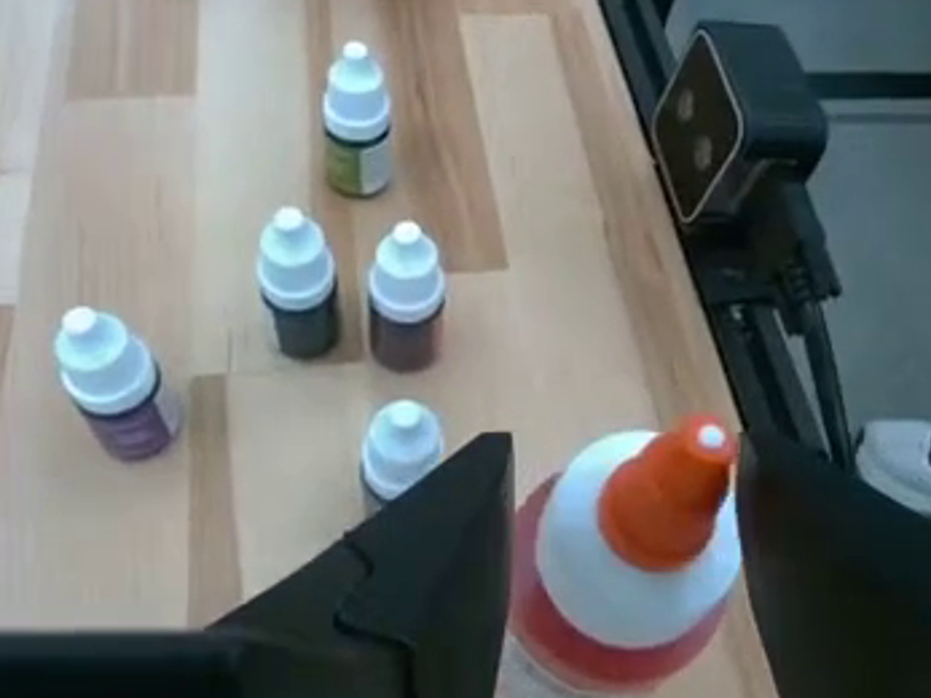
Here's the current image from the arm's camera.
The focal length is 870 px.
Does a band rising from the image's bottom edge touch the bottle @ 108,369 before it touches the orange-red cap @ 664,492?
No.

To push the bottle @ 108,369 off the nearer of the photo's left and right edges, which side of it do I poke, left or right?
Right.

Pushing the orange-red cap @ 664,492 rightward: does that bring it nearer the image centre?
No.

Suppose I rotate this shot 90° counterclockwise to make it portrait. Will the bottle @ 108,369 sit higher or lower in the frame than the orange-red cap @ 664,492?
Lower.

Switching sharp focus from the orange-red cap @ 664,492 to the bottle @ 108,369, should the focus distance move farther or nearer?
Farther.

